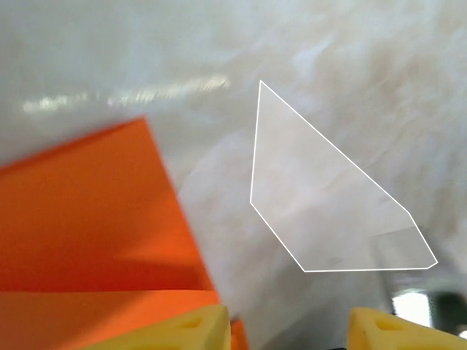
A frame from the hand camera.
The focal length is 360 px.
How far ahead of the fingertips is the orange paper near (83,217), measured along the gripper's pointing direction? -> 2.5 cm
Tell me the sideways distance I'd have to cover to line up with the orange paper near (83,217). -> Left 6.3 cm
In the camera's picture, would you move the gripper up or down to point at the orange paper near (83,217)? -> Up
